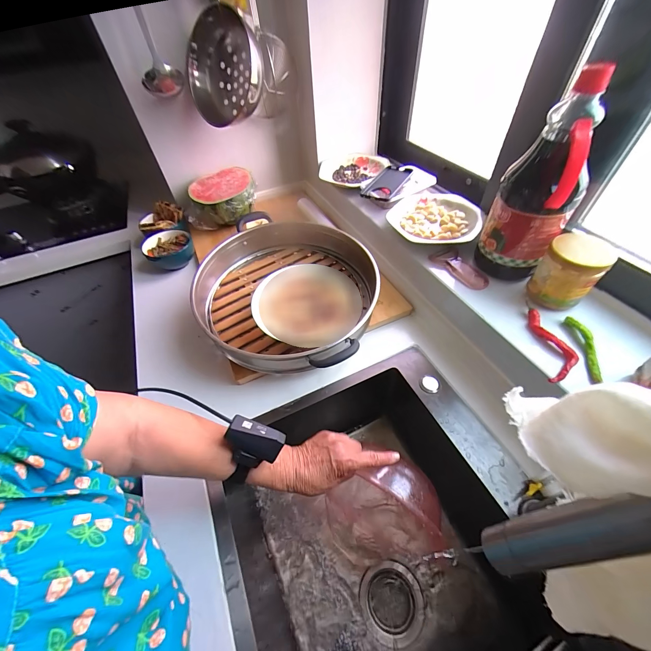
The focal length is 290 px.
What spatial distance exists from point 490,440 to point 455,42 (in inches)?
41.43

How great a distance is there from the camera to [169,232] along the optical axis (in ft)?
2.559

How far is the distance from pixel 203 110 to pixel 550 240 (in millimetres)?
830

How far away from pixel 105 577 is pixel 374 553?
48.4 cm

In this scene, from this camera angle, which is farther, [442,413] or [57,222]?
[57,222]

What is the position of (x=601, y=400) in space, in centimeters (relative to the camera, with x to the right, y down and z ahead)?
(11.5, 3.1, 12.1)

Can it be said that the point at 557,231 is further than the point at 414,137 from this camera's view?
No

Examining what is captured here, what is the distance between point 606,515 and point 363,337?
1.636ft

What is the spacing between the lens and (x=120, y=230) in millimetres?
916

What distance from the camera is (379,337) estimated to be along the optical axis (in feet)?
2.036

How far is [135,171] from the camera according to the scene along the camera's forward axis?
86.4 centimetres

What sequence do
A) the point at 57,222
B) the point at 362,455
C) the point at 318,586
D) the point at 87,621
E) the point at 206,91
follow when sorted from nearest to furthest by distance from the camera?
the point at 87,621 → the point at 362,455 → the point at 318,586 → the point at 206,91 → the point at 57,222

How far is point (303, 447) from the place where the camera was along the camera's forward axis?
1.382ft

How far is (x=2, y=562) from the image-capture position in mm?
143

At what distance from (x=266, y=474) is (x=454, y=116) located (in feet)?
4.038

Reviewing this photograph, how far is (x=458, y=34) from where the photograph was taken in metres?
0.809

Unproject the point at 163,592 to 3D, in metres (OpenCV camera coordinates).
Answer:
(-0.123, 0.203, 0.221)

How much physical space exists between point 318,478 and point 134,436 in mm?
226

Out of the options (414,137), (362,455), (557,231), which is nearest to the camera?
(362,455)

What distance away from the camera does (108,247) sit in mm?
913

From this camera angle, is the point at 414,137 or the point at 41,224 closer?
the point at 414,137

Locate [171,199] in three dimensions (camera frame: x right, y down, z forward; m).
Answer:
(-0.476, -0.389, 0.896)

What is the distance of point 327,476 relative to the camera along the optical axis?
387 mm
